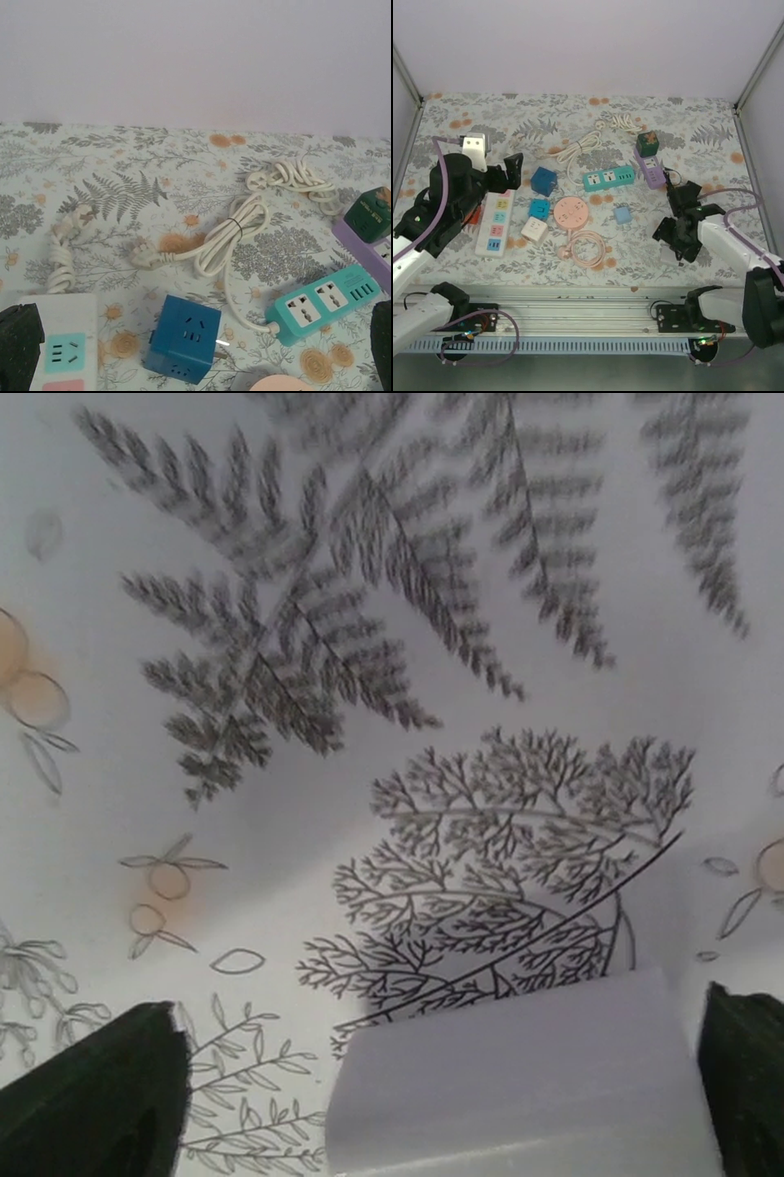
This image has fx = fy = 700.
what is distance between the surface at (x=145, y=516) and the white block located at (x=517, y=1079)
(Unit: cm) Answer in a sentence.

distance from the surface at (x=145, y=516) to the white block located at (x=517, y=1079) is roughly 9.1 cm

Say whether the white block located at (x=517, y=1079) is located less than 7 cm from the camera that shot this. (Y/N)

N

does the surface at (x=529, y=587) exceed 6 cm in distance from the camera
(Y/N)

Y

Pick the farther one: the surface at (x=23, y=910) or the surface at (x=171, y=460). Answer in a sentence.

Between the surface at (x=23, y=910) and the surface at (x=171, y=460), the more distant from the lens is the surface at (x=23, y=910).

Quick check: how far is the surface at (x=23, y=910) from the surface at (x=171, y=460), in cm? Reply in plain English.

Straight-line distance, the surface at (x=23, y=910) to the surface at (x=171, y=460): 7.7 cm.

Which of these is closer to the viewer: the surface at (x=95, y=1011) or the surface at (x=652, y=1005)? Answer in a sentence.

Of the two, the surface at (x=95, y=1011) and the surface at (x=652, y=1005), the one nearest the camera is the surface at (x=652, y=1005).

Taking depth into account, what's the distance between the surface at (x=95, y=1011) and the surface at (x=427, y=1015), in cm? Answer in a sentence.

The real-world distance between the surface at (x=95, y=1011) and the surface at (x=427, y=1015) is approximately 5.9 cm.

